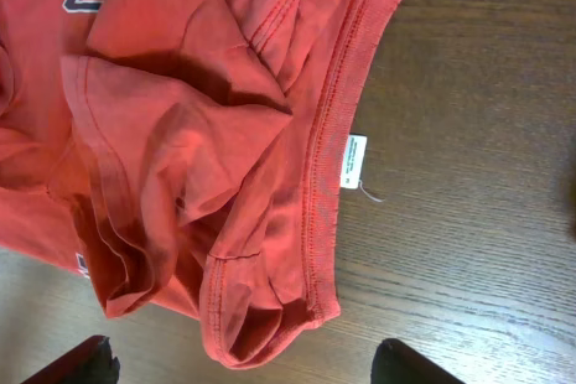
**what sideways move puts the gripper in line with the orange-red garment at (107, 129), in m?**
left: 0.084 m

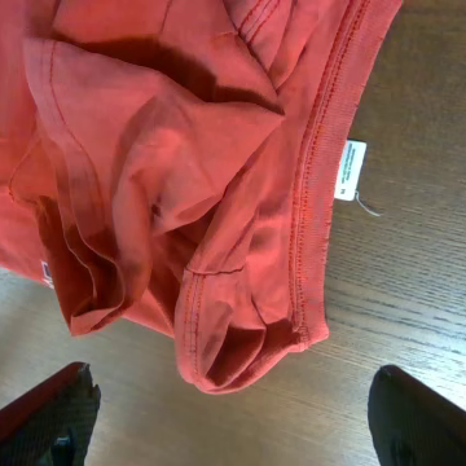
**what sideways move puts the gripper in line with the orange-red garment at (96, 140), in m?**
left: 0.075 m

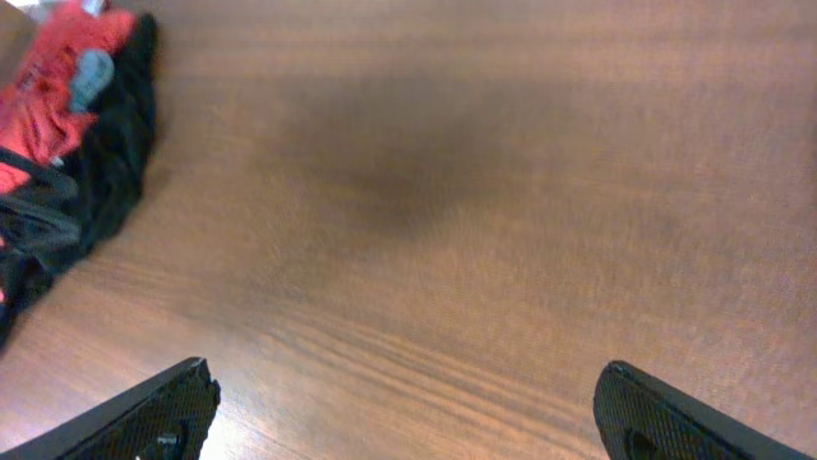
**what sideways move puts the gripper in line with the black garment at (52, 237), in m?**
left: 0.227 m

